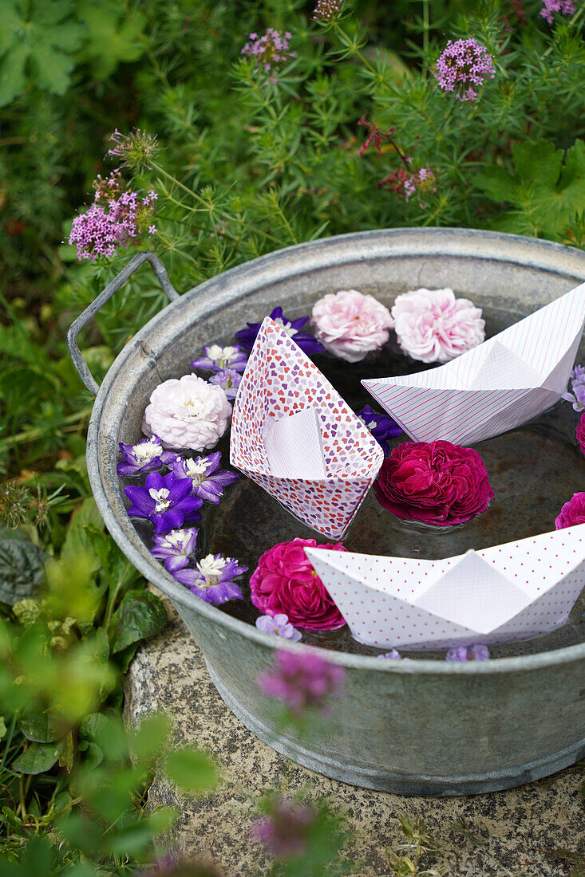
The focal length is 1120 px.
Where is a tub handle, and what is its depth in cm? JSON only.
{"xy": [102, 300], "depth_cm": 68.8}
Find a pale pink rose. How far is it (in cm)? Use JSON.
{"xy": [436, 324], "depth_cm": 75.5}
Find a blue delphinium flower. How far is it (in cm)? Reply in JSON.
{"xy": [287, 328], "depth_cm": 76.8}
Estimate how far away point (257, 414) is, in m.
0.695
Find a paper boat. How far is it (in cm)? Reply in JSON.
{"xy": [300, 436], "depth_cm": 68.8}
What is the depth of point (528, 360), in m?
0.705
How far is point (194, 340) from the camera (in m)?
0.762
